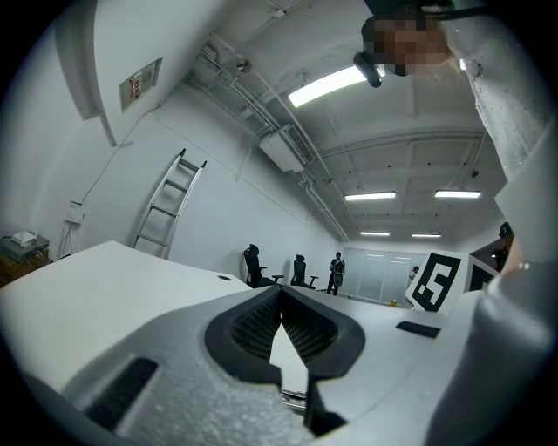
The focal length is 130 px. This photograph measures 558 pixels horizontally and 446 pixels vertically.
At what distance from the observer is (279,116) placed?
88.52 inches

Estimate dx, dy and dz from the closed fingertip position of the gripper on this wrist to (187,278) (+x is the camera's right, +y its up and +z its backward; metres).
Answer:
(-0.330, -0.147, -0.279)

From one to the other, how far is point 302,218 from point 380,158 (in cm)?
267.6

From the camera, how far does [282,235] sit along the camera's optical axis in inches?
128.91

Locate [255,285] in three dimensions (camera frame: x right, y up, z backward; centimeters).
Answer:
(-41.3, -109.5, -211.1)

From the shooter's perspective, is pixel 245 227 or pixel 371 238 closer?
pixel 245 227

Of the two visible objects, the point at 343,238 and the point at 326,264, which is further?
the point at 343,238

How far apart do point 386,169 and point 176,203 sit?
178.64 inches

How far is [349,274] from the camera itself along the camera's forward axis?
5.803 meters

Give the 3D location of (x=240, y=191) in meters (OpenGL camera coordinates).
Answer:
(-0.721, 0.570, -2.349)

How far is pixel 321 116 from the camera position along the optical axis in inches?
81.01

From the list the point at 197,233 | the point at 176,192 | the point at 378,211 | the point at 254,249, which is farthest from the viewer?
the point at 378,211

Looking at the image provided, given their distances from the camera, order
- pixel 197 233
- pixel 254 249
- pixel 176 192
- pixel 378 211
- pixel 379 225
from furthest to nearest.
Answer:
1. pixel 379 225
2. pixel 378 211
3. pixel 254 249
4. pixel 197 233
5. pixel 176 192

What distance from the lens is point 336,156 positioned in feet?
9.053

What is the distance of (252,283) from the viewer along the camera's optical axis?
6.986ft

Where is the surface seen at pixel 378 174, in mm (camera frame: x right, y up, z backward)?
(2757, 1309, -3008)

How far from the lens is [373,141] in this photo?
6.823ft

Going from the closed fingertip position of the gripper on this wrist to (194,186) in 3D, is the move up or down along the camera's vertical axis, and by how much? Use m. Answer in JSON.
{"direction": "up", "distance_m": 0.576}

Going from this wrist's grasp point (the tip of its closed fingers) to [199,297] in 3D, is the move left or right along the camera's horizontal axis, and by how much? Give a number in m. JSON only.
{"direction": "left", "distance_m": 0.219}

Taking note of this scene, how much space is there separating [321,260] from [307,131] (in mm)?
4583

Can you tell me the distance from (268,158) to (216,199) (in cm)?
163.0

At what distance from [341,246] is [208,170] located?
710.0cm

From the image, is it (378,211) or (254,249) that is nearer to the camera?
(254,249)

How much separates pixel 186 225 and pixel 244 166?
1506 mm

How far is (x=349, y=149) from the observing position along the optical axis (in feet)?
8.079

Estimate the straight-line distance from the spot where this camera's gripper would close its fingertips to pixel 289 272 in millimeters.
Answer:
3674

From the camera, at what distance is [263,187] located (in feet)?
9.167
